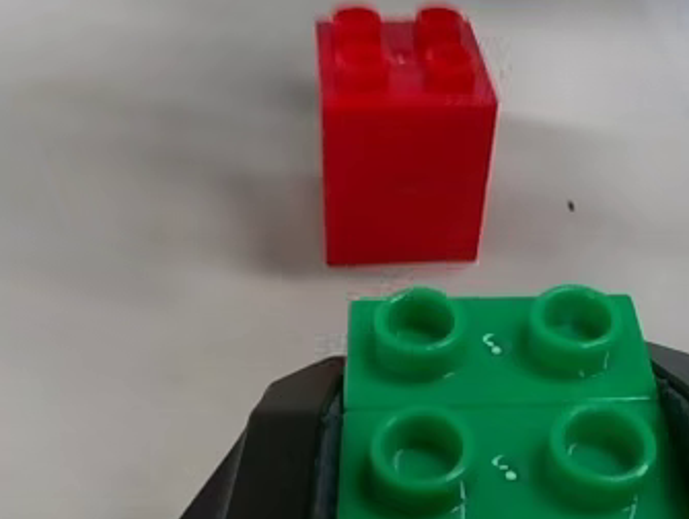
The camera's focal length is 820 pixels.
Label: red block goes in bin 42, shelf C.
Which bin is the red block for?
Bin 42
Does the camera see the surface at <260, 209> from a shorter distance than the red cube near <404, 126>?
no
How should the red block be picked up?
Grip it squarely by two opposite flat sides and lift straight up.
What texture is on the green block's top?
Round, hollow raised studs
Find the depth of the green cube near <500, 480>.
2.9 inches
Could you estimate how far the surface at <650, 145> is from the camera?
7.6 inches
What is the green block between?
The black gripper fingers
